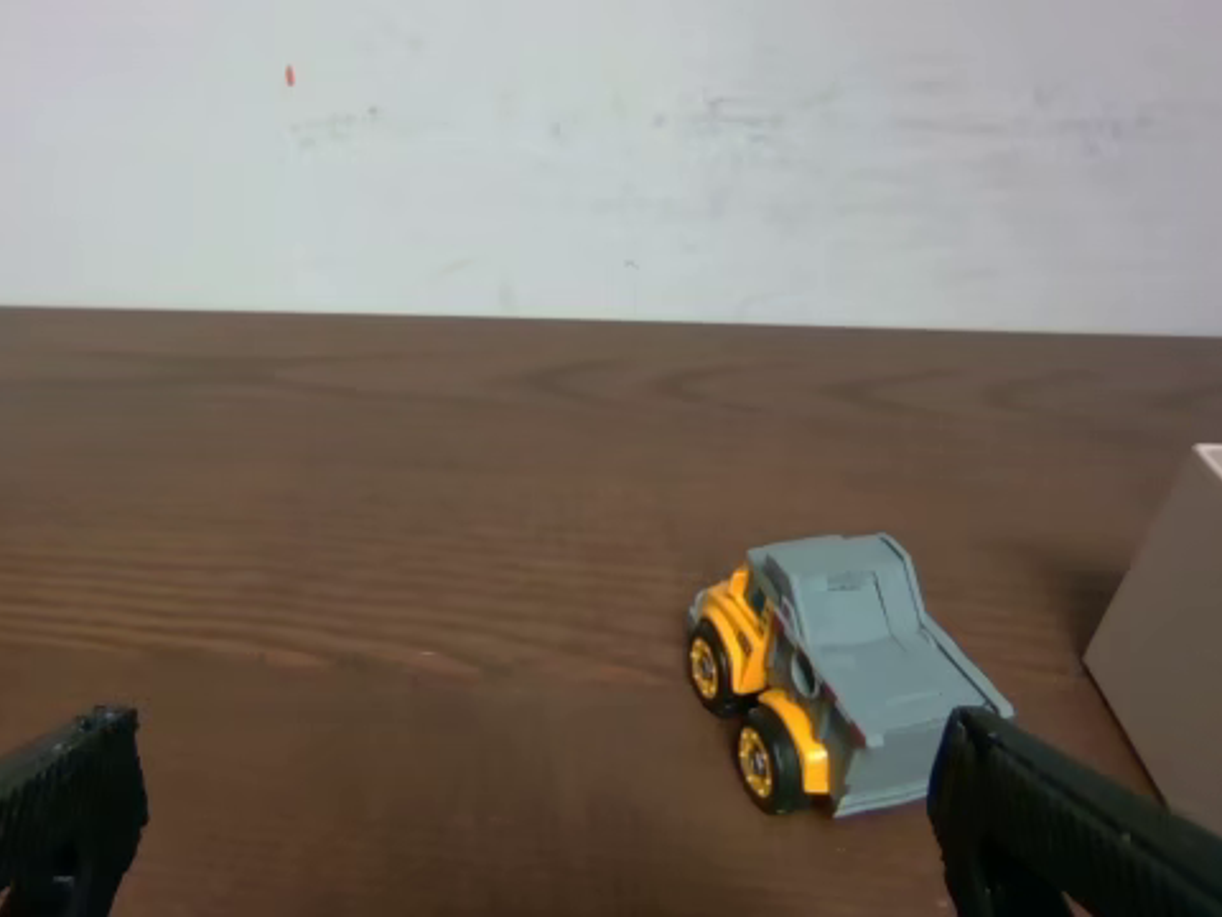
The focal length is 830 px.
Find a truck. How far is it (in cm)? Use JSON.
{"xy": [828, 663], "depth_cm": 24.6}
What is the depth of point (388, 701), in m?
0.316
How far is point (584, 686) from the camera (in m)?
0.321
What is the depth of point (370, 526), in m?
0.409
